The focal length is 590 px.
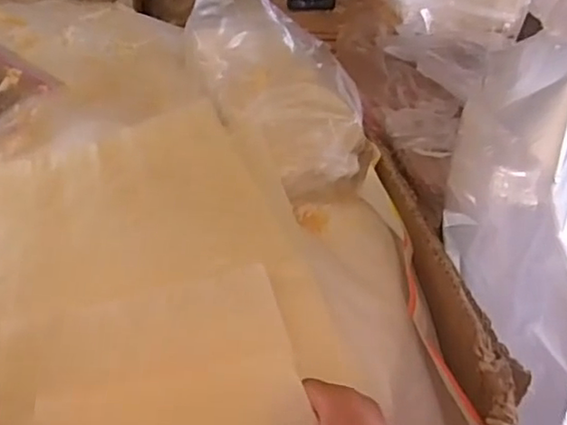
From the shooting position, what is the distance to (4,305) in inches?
21.39

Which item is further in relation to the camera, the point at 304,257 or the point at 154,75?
the point at 154,75

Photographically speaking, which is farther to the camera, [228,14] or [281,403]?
[228,14]

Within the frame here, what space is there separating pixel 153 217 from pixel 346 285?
0.218 meters

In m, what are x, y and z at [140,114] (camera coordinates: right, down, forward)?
(-0.180, -0.123, 0.720)

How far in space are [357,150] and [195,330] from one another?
0.265 meters

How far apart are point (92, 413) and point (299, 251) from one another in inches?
9.57

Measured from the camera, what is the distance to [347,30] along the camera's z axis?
2.810 ft

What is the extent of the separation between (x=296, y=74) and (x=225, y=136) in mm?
115

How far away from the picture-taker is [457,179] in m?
0.513

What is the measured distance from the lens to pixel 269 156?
2.167 feet

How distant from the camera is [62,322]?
1.761ft

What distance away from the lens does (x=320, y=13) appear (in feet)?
2.945

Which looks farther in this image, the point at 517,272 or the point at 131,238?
the point at 131,238

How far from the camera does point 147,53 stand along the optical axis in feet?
2.704

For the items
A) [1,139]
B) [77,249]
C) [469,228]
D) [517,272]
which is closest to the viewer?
[517,272]

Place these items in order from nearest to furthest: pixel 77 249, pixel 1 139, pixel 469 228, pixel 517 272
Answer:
pixel 517 272
pixel 469 228
pixel 77 249
pixel 1 139

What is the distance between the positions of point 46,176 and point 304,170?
291mm

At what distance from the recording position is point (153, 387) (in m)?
0.489

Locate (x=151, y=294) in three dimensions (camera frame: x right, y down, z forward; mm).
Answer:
(-126, 77, 559)

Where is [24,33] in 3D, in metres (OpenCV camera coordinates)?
(-0.389, -0.269, 0.843)

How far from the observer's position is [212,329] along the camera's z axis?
1.720 feet

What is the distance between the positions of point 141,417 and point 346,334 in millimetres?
192
